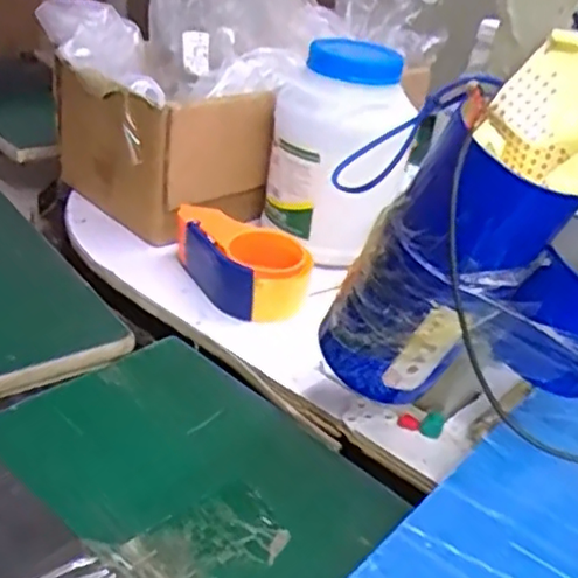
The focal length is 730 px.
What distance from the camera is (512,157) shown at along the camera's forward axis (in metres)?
0.47

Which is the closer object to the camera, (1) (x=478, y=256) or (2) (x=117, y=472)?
(1) (x=478, y=256)

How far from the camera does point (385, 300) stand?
19.04 inches

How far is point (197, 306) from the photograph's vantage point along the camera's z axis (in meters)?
0.70

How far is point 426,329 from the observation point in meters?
0.48

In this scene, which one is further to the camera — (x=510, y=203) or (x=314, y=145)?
(x=314, y=145)

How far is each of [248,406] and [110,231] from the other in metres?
0.31

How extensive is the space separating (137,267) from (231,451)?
283 mm

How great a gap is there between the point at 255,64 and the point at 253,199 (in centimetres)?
14.4

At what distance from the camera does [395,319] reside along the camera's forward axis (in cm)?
48.4

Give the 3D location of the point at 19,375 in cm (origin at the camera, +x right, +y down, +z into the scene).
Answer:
(-22.5, 7.2, 59.8)

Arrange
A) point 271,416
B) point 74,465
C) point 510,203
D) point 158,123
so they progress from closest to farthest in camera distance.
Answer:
point 510,203
point 74,465
point 271,416
point 158,123

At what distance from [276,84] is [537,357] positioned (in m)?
0.44

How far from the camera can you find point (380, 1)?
0.98 meters

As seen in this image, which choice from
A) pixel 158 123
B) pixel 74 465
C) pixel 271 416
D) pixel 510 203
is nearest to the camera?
pixel 510 203

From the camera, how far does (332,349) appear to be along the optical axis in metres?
0.53

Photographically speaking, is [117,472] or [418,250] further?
[117,472]

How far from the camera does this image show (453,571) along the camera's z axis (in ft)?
1.41

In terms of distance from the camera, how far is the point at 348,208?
2.511ft

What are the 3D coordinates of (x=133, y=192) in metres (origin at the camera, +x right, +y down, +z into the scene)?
(-0.164, -0.102, 0.774)

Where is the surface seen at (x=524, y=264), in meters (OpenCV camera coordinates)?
(0.142, -0.014, 0.449)

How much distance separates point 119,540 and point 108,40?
0.51 meters

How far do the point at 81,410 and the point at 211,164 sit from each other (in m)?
0.31
